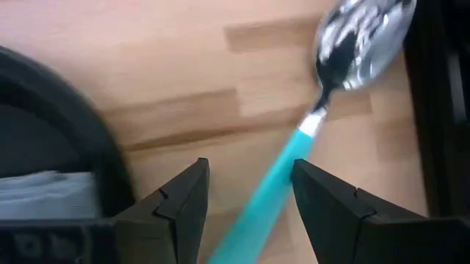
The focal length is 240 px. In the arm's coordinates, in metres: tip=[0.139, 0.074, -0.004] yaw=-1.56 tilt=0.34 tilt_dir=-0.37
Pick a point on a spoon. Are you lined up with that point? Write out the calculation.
Spoon: pixel (294, 147)
Where the gripper would land: (251, 166)
Gap right in the image ~ 0.020 m
Gap up in the image ~ 0.010 m
Image right, in the arm's axes = (cos(yaw), sin(yaw)) = (cos(-1.56), sin(-1.56)) = (0.011, -1.000)
Image up, in the arm's axes = (-sin(yaw), cos(yaw)) = (1.000, 0.011)
Move = gap right * image right + gap up * image up = 0.020 * (0.011, -1.000) + 0.010 * (1.000, 0.011) = (0.010, -0.020) m
Goal = tip + move = (0.139, 0.074) + (0.010, -0.020) = (0.149, 0.054) m
Distance to move = sqrt(0.010**2 + (-0.020)**2) = 0.022 m
Lined up (within 0.02 m)? 0.022 >= 0.02, so no
